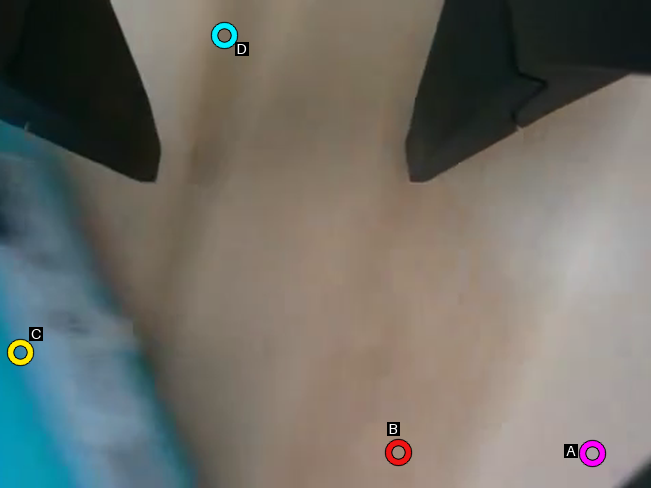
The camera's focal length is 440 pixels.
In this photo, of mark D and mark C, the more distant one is mark D.
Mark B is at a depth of 12.0 centimeters.
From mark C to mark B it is 9.6 centimeters.
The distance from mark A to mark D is 14.5 centimeters.
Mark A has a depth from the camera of 11.1 centimeters.
